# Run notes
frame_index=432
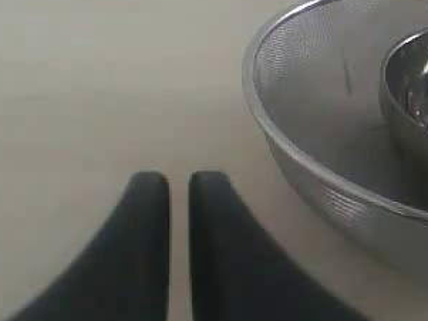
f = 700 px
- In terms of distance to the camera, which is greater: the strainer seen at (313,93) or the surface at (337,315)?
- The strainer seen at (313,93).
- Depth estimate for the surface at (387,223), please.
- About 11.2 inches.
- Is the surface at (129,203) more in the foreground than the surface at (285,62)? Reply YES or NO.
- YES.
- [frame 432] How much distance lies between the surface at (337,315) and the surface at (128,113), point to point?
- About 14.0 inches.
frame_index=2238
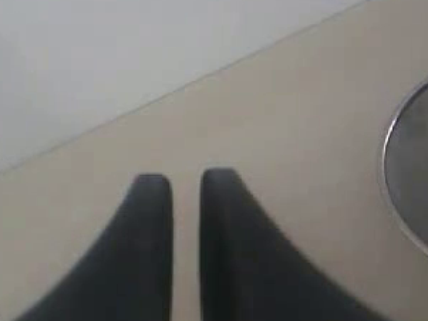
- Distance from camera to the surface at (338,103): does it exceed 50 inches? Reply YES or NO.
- NO.
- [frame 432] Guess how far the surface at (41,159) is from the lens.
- About 15.1 inches.
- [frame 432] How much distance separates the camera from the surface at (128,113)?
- About 16.5 inches.
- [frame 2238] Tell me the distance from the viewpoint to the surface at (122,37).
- About 28.9 inches.
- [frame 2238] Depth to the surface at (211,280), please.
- About 3.4 inches.
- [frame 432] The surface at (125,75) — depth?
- About 17.8 inches.
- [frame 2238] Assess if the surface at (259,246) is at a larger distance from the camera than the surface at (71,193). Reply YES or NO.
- NO.
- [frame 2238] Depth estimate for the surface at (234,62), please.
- About 30.7 inches.
